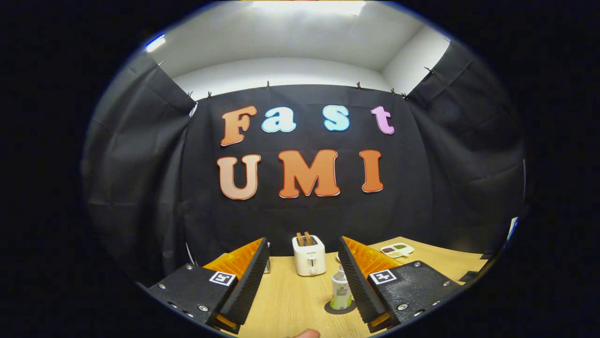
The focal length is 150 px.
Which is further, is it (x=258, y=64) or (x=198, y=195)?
(x=258, y=64)

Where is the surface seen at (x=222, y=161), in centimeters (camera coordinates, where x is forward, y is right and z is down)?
(85.0, -50.2, -9.8)

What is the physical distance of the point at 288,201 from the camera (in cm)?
82.2

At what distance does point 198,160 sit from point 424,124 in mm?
1905

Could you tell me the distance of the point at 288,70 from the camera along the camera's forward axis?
5.264 ft

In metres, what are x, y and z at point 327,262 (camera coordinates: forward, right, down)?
(0.572, 0.104, 0.440)

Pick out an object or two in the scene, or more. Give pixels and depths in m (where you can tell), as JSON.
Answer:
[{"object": "small tray", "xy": [397, 249], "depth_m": 0.593}, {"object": "dark coaster", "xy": [328, 308]}, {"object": "toaster", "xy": [309, 255], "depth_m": 0.480}, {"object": "desk", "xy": [290, 300]}, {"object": "bottle", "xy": [341, 292]}]

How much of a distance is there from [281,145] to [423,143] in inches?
48.61

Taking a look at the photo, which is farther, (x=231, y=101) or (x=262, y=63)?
(x=262, y=63)

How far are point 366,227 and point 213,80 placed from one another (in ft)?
8.12

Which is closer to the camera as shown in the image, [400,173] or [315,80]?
[400,173]

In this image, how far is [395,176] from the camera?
937 mm

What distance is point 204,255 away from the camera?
67.5cm

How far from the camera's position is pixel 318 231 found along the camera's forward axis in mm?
800

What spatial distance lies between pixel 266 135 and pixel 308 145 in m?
0.28

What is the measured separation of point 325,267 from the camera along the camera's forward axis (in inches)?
18.95

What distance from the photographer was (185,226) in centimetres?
69.4

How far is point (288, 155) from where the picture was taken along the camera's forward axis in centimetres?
87.2
